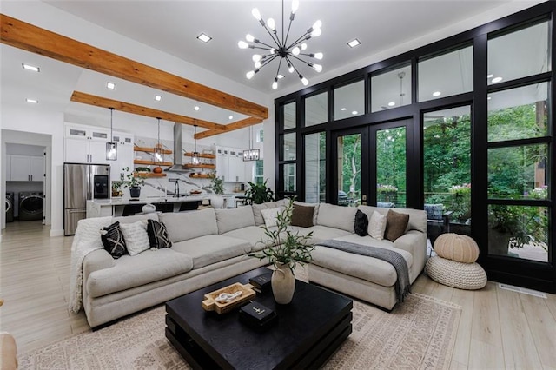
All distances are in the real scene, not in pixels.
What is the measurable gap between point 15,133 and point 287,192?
22.4 ft

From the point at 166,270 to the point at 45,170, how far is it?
7550mm

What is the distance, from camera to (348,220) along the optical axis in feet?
12.9

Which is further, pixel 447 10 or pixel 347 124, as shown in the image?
pixel 347 124

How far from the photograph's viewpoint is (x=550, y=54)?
285 centimetres

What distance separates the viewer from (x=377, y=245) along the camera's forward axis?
307 centimetres

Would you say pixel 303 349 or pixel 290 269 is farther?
pixel 290 269

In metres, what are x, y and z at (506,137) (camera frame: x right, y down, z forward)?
(2.97, -0.61, 3.10)

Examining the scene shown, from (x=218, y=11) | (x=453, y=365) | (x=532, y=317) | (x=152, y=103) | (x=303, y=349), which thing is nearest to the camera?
(x=303, y=349)

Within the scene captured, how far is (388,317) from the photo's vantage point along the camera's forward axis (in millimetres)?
2279

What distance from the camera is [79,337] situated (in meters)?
1.98

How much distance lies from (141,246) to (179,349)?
1.43 meters

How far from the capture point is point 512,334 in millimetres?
1999

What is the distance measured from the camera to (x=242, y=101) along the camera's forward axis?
17.6 ft

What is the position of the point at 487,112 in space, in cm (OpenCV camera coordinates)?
(281, -97, 319)

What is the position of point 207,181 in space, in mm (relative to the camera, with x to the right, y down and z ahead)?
(-2702, -116, 9109)

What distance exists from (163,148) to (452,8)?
7780mm

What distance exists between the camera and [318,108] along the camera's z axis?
521 cm

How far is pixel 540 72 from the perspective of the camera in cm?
290

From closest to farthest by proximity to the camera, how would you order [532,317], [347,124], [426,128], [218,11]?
[532,317]
[218,11]
[426,128]
[347,124]

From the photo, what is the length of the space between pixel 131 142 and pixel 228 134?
3729 mm

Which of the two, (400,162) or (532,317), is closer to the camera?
(532,317)

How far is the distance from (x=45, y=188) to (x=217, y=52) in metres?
6.68
